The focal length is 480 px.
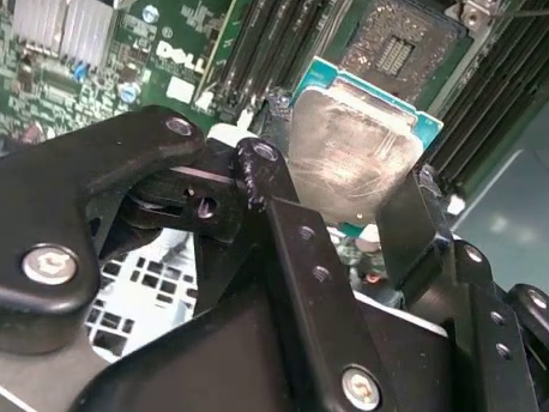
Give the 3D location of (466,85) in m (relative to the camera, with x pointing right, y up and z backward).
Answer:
(0.105, 0.066, -0.249)

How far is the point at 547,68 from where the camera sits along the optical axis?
0.239 meters

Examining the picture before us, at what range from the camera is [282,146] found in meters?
0.129

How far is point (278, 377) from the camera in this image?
0.067 metres

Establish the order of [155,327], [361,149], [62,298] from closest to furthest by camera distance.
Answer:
[62,298]
[361,149]
[155,327]

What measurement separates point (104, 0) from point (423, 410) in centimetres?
16.8

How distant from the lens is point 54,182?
76 millimetres

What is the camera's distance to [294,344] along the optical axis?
6.8 centimetres

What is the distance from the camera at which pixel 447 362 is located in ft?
0.278

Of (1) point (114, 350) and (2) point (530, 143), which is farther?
(1) point (114, 350)

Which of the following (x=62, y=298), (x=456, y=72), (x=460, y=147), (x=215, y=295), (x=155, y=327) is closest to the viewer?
(x=62, y=298)

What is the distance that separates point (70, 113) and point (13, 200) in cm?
22.7

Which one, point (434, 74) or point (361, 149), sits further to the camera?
point (434, 74)

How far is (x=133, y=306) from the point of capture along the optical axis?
0.316 metres

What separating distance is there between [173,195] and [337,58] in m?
0.167

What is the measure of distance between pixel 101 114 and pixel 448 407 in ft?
0.824

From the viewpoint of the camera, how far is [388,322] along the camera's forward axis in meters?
0.087

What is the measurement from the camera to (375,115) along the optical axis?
0.136 metres

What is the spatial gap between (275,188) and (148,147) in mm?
27

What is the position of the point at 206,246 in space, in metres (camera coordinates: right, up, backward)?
(-0.015, -0.009, -0.110)

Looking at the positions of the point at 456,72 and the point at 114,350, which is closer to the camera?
the point at 456,72

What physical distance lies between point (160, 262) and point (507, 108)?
25.1 cm

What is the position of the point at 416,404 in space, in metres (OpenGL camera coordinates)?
(0.022, -0.031, -0.073)
